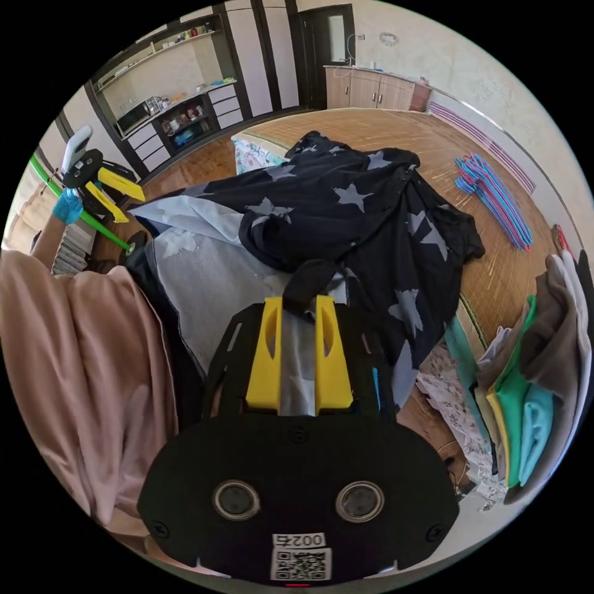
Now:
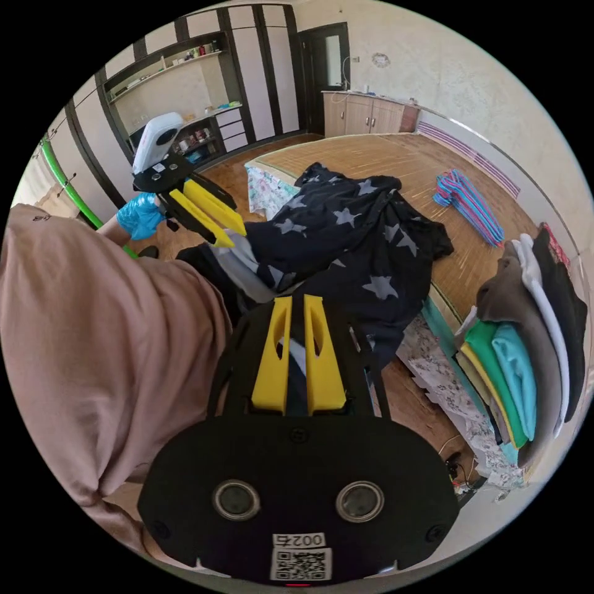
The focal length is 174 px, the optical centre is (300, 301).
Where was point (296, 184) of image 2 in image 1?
[287, 155]
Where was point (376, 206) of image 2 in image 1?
[393, 185]
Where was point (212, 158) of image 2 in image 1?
[205, 136]
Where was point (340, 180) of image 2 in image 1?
[343, 151]
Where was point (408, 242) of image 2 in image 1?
[436, 238]
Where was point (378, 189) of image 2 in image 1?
[394, 164]
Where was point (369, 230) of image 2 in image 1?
[387, 217]
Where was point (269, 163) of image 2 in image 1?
[258, 134]
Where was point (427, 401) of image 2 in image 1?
[428, 406]
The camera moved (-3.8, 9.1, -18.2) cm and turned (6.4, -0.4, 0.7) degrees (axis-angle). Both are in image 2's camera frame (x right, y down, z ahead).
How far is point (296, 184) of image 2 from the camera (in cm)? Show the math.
Match in image 1: (287, 155)
Lens distortion: too large to triangulate
Depth ≈ 88.0 cm
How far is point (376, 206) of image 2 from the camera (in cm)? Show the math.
Match in image 1: (393, 185)
Lens distortion: too large to triangulate
Depth ≈ 68.2 cm
